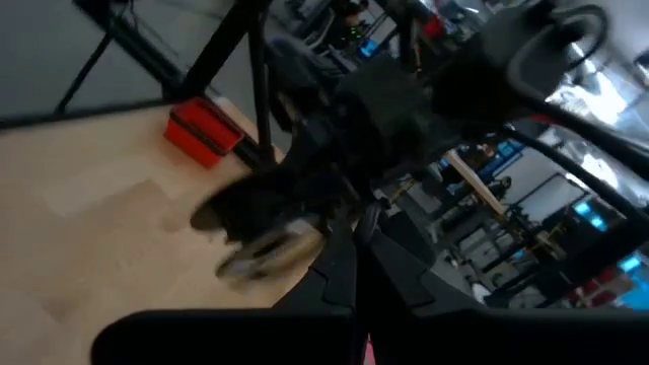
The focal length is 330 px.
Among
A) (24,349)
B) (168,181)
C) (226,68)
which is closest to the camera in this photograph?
(24,349)

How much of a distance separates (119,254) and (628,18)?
4854 millimetres

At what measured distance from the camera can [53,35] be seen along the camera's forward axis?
5.554 ft

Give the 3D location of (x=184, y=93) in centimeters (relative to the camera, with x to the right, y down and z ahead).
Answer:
(-28.0, -17.7, 64.2)

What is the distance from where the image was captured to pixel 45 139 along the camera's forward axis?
38.4cm

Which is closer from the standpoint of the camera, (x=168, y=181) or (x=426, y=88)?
(x=426, y=88)

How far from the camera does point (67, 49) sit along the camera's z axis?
1.70m

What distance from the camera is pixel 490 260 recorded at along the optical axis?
3.78 m

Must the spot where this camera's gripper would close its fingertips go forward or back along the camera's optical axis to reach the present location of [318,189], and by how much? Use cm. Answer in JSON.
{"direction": "forward", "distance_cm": 11.1}

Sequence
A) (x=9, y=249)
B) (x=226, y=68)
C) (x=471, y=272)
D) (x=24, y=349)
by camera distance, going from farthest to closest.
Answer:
(x=471, y=272) → (x=226, y=68) → (x=9, y=249) → (x=24, y=349)

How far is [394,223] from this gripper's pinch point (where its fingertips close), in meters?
0.11

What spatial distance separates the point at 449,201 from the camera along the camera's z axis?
9.965 feet

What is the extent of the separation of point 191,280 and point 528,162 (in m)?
4.89

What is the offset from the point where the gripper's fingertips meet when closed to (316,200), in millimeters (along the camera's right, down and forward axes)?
(-17, -8, 107)

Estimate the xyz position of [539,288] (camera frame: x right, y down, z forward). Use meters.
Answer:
(1.023, 0.502, 1.571)

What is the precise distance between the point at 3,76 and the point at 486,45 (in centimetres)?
179.8

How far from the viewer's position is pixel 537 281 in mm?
1583

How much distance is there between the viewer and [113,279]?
330 mm

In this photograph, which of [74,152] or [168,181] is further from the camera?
[168,181]

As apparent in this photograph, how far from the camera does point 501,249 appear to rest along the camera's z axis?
3701 millimetres

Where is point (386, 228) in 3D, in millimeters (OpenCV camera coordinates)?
(40, 30, 220)

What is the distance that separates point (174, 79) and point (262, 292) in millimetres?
460

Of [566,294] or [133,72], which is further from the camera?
[566,294]

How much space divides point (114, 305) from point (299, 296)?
335 millimetres

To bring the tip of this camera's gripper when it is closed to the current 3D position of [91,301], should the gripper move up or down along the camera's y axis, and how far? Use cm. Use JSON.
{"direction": "down", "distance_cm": 9.0}

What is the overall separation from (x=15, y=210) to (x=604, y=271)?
192.8 cm

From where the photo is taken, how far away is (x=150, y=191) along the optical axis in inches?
17.52
